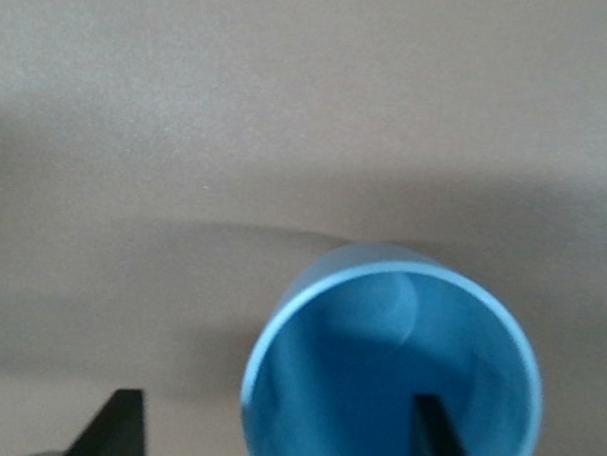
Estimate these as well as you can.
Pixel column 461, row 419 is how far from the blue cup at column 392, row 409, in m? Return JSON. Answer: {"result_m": 0.035}
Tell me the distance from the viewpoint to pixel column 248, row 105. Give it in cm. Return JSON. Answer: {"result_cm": 24.9}
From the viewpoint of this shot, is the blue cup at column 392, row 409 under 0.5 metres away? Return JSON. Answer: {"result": true}
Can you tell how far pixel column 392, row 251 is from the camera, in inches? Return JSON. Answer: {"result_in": 7.9}
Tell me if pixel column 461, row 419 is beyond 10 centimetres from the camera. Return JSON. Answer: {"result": true}
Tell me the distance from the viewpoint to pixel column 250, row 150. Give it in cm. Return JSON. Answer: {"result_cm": 25.1}
